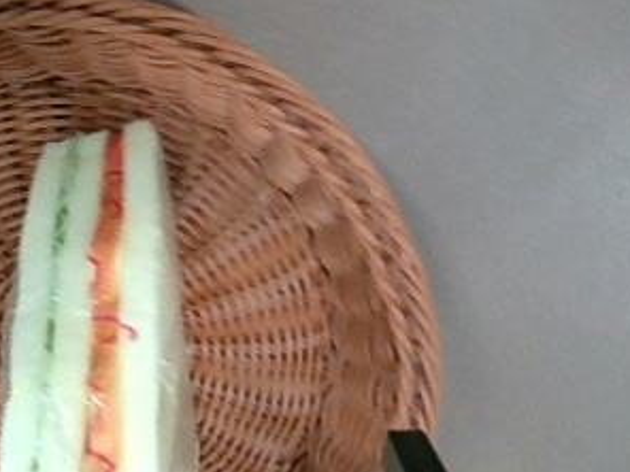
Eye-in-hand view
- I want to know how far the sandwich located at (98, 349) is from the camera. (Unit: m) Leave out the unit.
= 0.262
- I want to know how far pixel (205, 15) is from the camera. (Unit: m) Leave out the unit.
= 0.327
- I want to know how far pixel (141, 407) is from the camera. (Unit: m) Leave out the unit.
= 0.254
